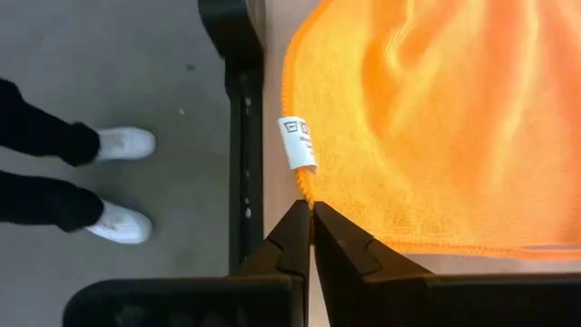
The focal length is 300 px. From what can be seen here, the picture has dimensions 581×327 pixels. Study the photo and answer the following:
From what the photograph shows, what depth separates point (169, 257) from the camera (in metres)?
0.841

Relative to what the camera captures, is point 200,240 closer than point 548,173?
No

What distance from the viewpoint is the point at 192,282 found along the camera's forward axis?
0.035 metres

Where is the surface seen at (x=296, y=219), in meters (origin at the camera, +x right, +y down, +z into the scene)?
(0.002, 0.016, 0.087)

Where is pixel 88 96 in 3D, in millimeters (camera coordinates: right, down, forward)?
(-682, -227, 990)

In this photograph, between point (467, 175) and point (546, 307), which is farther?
point (467, 175)

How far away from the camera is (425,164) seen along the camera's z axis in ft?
0.549

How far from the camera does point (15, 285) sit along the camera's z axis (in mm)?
870

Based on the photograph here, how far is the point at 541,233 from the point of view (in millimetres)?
157

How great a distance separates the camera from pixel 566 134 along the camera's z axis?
6.58 inches

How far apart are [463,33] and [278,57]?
116 mm

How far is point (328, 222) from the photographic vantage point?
0.086 m

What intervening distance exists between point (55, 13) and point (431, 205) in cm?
144.5

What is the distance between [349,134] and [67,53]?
4.127 ft

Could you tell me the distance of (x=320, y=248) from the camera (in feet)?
0.301

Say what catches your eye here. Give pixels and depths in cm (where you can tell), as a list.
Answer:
- white label (297, 143)
- black frame rail (238, 108): 18.2 cm

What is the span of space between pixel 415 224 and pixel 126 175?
94.5 centimetres

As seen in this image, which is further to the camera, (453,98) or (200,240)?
(200,240)
